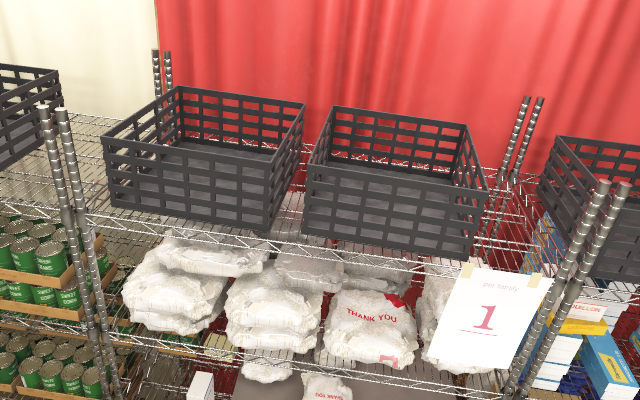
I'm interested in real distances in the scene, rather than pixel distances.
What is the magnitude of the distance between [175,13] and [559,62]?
1313 mm

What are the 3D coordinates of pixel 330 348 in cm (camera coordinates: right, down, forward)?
(3.1, 43.6, 134.7)

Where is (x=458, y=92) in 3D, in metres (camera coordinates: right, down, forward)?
(0.488, -0.379, 1.617)

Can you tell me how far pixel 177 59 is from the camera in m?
1.680

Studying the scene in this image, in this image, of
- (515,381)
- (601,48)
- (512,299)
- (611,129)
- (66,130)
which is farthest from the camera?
(611,129)

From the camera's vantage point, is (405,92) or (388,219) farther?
(405,92)

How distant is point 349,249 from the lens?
1.566 meters

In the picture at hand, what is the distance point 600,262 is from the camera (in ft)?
3.610

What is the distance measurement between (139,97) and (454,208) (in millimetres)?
1281

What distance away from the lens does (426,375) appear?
185.9cm

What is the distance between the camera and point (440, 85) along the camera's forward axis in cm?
162.4

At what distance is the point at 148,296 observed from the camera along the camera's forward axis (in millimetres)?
1300

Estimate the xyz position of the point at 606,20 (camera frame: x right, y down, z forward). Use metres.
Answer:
(0.904, -0.566, 1.448)

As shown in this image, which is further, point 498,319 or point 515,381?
point 515,381

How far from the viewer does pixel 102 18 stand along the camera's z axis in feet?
5.351

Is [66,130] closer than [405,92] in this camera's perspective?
Yes

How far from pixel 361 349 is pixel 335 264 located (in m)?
0.256

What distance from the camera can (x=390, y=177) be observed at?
1.050 m

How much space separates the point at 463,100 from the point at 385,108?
0.276 metres

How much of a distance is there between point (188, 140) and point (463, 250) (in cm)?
95.9

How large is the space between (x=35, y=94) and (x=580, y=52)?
5.936 feet

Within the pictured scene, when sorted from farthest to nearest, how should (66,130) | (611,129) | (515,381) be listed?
(611,129)
(515,381)
(66,130)

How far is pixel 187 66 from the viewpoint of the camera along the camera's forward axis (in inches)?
67.47
